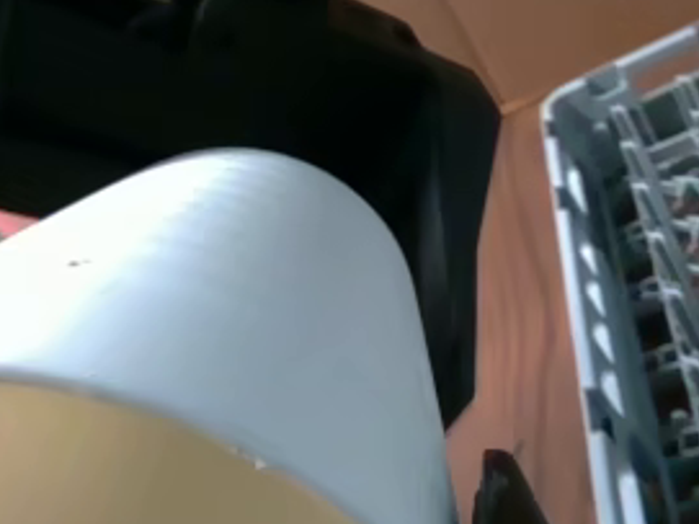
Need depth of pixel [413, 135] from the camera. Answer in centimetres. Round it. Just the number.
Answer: 18
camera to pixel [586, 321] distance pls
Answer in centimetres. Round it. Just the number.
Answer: 48
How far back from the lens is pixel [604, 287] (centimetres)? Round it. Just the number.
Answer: 54
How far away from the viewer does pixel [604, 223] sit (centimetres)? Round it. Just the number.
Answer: 61
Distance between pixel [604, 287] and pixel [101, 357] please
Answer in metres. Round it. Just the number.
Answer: 0.51
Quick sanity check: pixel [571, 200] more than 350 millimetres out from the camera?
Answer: yep
